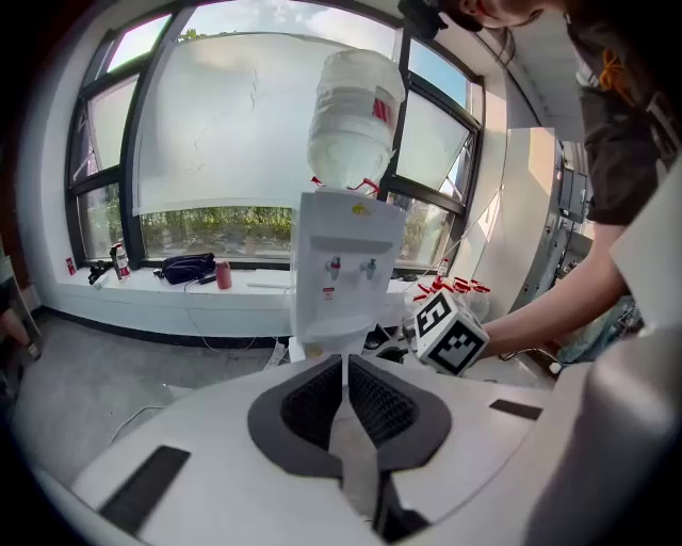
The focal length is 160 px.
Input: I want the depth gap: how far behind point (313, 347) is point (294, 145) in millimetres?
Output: 224 mm
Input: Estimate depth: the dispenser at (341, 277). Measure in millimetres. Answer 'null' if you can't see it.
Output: 469 mm
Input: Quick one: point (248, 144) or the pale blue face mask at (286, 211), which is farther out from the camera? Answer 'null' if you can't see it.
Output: null
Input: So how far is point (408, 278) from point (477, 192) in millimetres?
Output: 1045 mm
